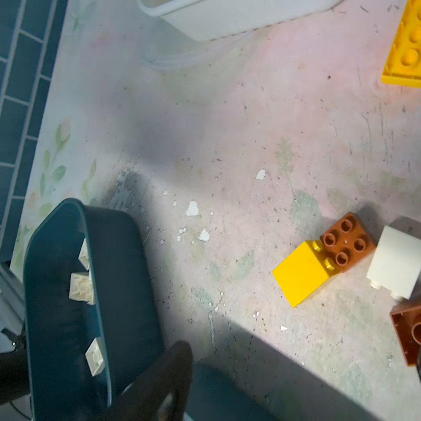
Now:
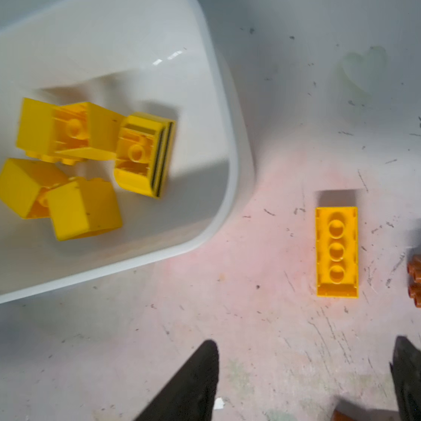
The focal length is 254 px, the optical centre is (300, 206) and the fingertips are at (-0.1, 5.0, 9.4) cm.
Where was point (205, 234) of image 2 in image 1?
out of view
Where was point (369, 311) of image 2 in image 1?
out of view
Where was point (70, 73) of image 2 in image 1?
out of view
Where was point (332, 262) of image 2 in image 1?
[409, 46]
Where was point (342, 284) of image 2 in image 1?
[410, 74]
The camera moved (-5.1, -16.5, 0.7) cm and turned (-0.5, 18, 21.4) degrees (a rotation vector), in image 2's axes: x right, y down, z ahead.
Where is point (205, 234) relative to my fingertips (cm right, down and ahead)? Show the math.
Same point in image 1: out of view, so can't triangulate
Depth ≈ 14.9 cm
Right of the camera = (x − centre x) × depth ÷ focal length = (205 − 300) × 14.9 ÷ 254 = -5.6 cm
Down from the camera = (y − centre y) × depth ÷ focal length = (234 − 206) × 14.9 ÷ 254 = 1.6 cm
Offset = (right, down, depth) − fingertips = (-5.6, 1.6, 14.9) − (-0.1, 5.0, 9.4) = (-5.5, -3.4, 5.5) cm
Would closing now pinch that exact spot? no
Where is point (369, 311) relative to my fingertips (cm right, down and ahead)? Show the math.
Same point in image 1: out of view, so can't triangulate
Depth ≈ 20.2 cm
Right of the camera ≈ 5.5 cm
Down from the camera ≈ 7.8 cm
Offset = (right, down, depth) − fingertips = (5.5, 7.8, 20.2) − (-0.1, 5.0, 9.4) = (5.6, 2.8, 10.8) cm
Would closing now pinch that exact spot? no
